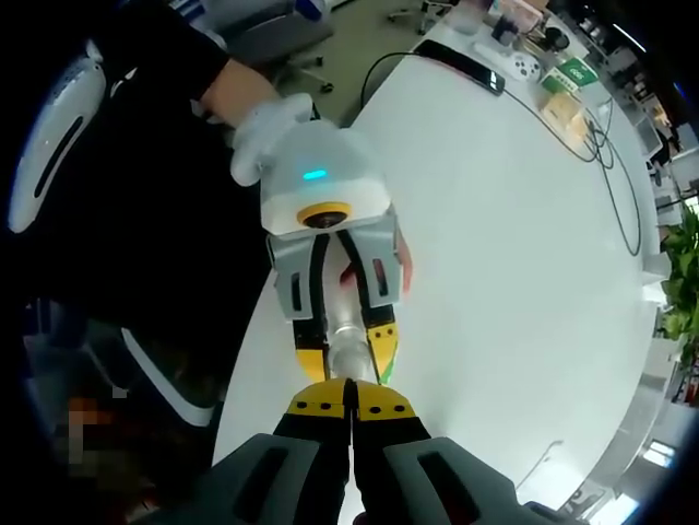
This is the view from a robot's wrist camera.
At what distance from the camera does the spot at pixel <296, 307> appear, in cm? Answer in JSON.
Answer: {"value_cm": 16.2}
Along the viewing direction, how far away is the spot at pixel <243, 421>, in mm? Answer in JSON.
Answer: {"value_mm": 224}
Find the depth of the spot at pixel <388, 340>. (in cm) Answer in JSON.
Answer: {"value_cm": 16.2}
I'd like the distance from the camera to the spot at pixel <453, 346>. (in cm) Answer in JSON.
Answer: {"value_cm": 23.4}
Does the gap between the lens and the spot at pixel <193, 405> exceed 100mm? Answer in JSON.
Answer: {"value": true}
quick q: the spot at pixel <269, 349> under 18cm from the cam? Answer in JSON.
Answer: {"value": false}
